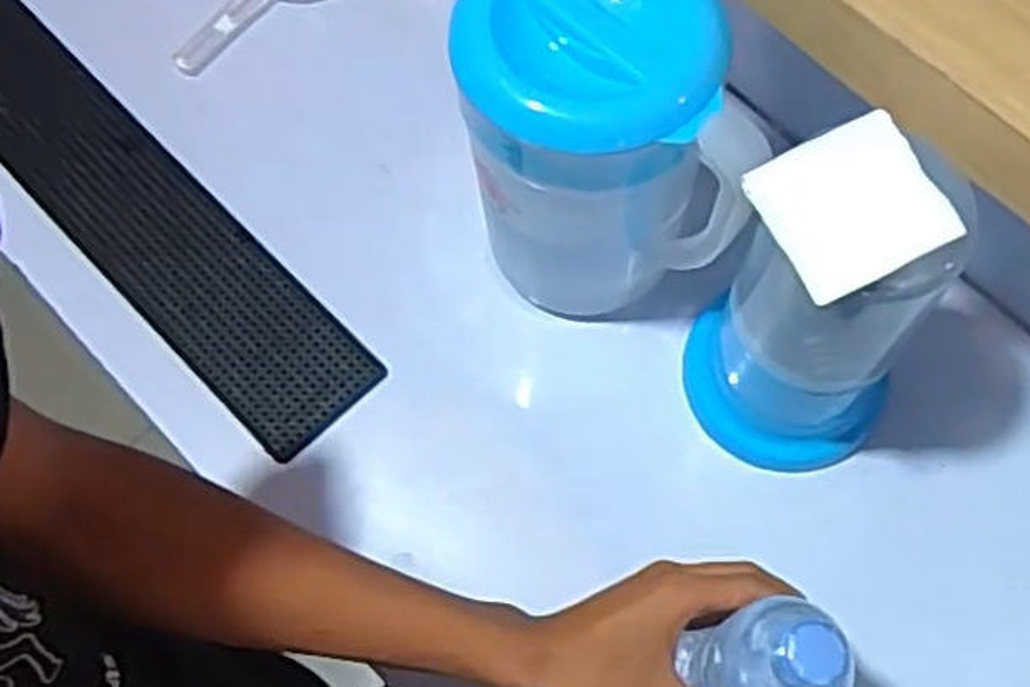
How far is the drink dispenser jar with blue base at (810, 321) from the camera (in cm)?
62.0
